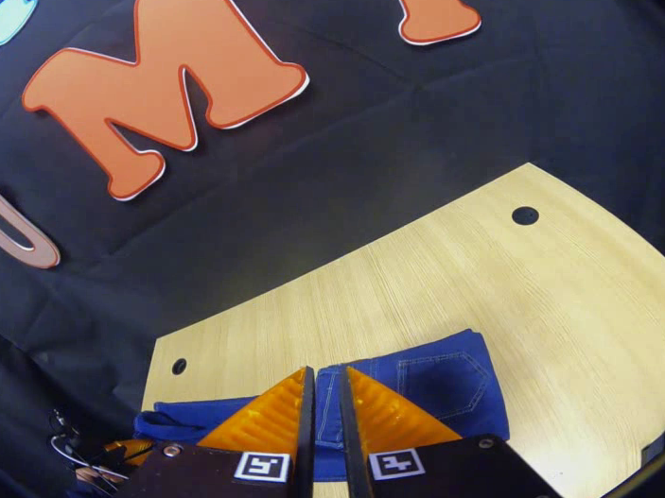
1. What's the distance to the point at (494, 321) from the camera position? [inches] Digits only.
15.6
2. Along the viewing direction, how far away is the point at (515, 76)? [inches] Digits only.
15.7
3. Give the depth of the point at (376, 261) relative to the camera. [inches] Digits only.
23.8
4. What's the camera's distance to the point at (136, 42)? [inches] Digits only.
9.0
